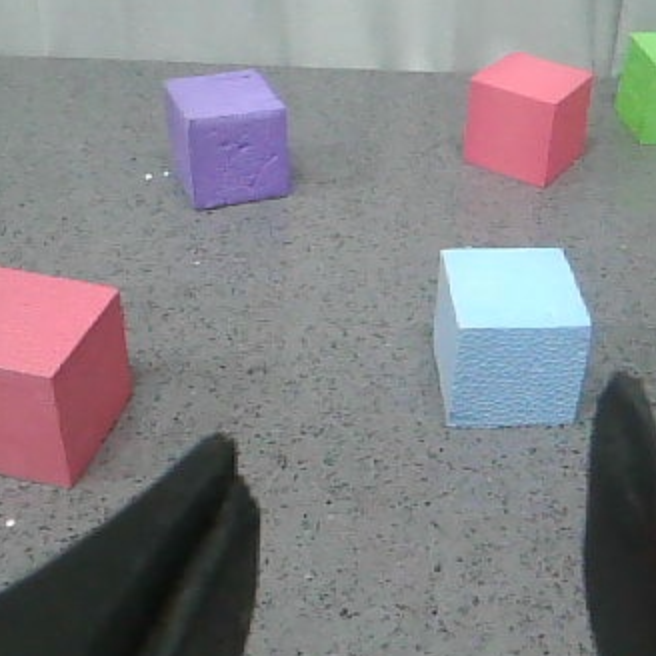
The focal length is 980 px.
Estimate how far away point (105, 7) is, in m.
0.723
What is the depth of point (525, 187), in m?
0.627
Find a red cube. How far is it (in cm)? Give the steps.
Location: (17, 373)
Edge pixels: (1, 475), (36, 272)
Size in the image = √((36 - 1)² + (475 - 272)²) = 206 px
True size ≈ 8.4 cm
Distance from the camera = focal length · true size / size in the image = 980 · 8.4 / 206 = 40.0 cm
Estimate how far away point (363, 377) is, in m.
0.467
